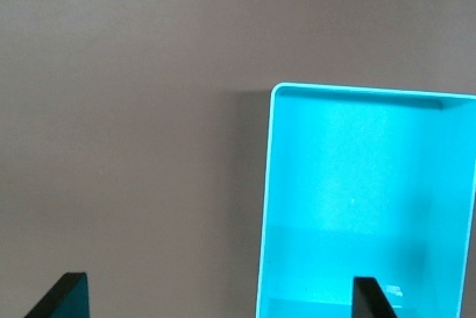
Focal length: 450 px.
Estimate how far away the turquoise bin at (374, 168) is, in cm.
56.6
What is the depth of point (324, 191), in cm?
61.6
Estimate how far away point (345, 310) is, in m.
0.618
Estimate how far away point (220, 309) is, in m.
0.642
